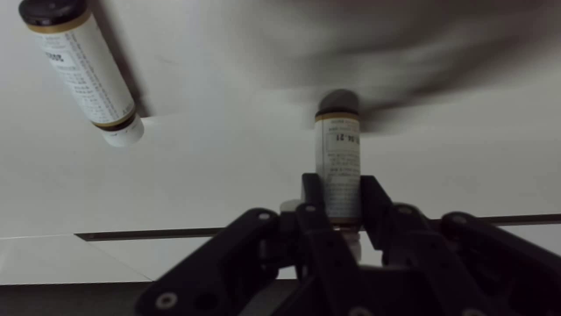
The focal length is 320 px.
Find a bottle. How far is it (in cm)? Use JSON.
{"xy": [59, 20], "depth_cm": 12.3}
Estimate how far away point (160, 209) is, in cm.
29.1
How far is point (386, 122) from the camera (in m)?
0.19
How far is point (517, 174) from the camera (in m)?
0.23
